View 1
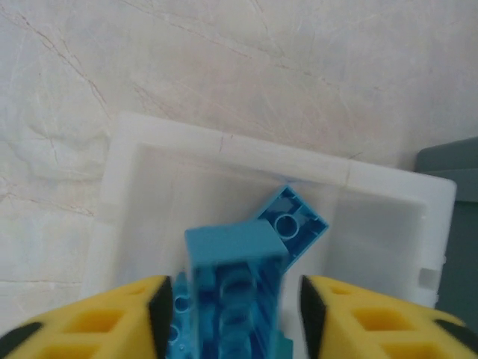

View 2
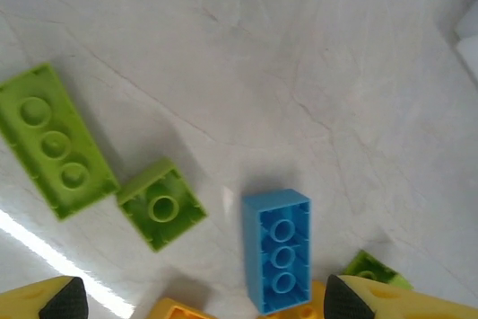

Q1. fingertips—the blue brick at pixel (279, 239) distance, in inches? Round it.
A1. About 4 in

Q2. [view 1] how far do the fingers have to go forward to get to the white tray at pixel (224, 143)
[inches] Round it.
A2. About 1 in

